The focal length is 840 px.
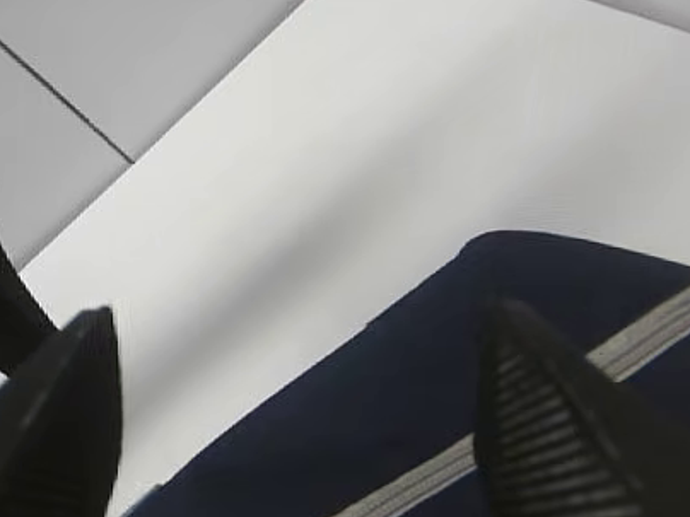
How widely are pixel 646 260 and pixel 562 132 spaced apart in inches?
11.42

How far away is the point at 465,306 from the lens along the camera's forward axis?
0.265 metres

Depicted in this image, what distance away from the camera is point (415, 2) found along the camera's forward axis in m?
0.713

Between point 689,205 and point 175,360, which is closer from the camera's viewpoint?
point 689,205

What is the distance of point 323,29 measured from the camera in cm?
76.4

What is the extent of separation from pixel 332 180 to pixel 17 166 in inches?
12.44

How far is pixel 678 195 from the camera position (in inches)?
18.87

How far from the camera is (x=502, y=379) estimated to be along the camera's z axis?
10.7 centimetres

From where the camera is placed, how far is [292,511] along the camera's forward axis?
239 mm

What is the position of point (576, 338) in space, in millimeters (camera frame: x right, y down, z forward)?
(68, 23, 254)

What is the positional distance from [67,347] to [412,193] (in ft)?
1.620

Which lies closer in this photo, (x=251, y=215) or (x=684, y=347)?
(x=684, y=347)

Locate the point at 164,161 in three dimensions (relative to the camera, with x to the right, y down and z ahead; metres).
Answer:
(-0.170, -0.092, 0.781)

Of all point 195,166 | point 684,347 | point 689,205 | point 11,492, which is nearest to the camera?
point 11,492

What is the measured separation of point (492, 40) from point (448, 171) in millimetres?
124

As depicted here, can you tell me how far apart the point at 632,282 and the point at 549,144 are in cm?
29.9

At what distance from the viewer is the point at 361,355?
0.872 ft

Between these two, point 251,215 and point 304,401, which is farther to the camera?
point 251,215

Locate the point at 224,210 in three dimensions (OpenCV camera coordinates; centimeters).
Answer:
(-10.0, -3.9, 68.9)

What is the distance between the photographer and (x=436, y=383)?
25.4 cm

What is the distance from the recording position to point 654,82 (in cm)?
53.0

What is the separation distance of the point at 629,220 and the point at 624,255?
224 millimetres

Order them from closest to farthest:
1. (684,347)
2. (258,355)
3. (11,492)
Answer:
1. (11,492)
2. (684,347)
3. (258,355)
